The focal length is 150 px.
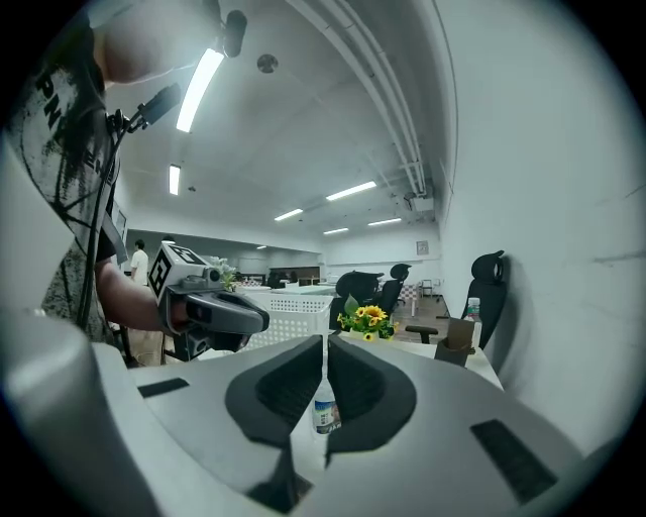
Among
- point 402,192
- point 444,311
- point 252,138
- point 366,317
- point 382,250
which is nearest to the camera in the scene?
point 366,317

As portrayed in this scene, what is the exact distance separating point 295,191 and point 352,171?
1.938m

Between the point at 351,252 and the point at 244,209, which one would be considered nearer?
the point at 244,209

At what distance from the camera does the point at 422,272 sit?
17.294ft

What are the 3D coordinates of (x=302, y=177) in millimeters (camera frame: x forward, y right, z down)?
(3876, -622, -2286)

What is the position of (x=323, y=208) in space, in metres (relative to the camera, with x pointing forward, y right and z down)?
(5.569, -0.055, -1.947)

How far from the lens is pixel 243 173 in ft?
11.282

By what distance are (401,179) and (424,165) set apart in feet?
2.565

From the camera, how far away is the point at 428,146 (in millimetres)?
2271

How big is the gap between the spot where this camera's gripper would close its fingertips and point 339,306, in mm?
771

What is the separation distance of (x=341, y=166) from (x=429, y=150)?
201.6cm

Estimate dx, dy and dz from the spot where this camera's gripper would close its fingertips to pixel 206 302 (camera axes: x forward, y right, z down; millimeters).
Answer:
(46, -135, -3)

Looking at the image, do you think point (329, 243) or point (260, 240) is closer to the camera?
point (260, 240)

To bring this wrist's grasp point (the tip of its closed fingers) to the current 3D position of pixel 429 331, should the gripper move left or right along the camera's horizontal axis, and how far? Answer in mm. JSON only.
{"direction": "right", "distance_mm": 775}

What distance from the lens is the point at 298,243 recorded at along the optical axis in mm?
6406

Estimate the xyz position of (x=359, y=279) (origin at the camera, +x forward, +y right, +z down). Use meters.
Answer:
(0.859, 0.200, 0.108)

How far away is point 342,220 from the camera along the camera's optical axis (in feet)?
20.130

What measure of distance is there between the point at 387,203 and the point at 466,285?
169.98 inches

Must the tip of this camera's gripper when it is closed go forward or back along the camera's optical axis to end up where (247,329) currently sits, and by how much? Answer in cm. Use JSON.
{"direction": "forward", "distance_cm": 4.5}

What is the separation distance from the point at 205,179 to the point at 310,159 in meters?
3.035

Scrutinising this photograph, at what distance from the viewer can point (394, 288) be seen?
150.8cm

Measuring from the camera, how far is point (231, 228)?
463.8 cm

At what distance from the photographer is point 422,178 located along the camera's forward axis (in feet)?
7.991

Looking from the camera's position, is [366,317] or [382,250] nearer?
[366,317]

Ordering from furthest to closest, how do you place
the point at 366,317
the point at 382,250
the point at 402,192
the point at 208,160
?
1. the point at 382,250
2. the point at 402,192
3. the point at 208,160
4. the point at 366,317

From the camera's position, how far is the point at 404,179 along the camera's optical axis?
3547 millimetres

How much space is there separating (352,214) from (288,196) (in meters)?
2.703
